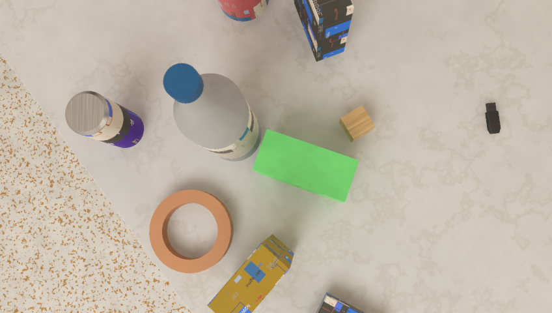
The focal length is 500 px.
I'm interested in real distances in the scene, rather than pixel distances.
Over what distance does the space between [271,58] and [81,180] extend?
1013 mm

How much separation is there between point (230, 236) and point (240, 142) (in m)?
0.156

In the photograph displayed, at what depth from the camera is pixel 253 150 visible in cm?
67.9

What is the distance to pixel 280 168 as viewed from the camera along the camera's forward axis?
0.614 m

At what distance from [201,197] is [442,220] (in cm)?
32.9

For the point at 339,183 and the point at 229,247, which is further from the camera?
the point at 229,247

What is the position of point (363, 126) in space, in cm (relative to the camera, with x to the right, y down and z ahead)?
(11.6, -3.9, 65.9)

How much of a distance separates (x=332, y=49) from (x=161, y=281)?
1.027 meters

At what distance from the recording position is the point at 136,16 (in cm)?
73.0

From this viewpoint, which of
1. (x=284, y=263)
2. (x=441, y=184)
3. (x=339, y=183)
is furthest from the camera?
(x=441, y=184)

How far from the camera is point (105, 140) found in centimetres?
62.8

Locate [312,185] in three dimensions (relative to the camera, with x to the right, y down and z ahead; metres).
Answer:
(0.044, 0.036, 0.610)

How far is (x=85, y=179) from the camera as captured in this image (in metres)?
1.510

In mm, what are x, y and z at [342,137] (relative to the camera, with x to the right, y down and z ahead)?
(92, -27, 693)

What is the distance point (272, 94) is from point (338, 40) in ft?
0.402

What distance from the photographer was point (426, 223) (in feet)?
2.211

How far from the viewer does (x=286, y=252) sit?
61.7cm

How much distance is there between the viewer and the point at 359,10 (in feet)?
2.328

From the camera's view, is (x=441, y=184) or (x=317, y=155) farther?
(x=441, y=184)

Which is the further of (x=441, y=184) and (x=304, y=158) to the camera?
(x=441, y=184)

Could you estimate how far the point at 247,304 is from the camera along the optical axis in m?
0.511

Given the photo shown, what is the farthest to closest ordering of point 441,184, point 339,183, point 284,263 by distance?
1. point 441,184
2. point 339,183
3. point 284,263

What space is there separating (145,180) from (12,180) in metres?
1.030
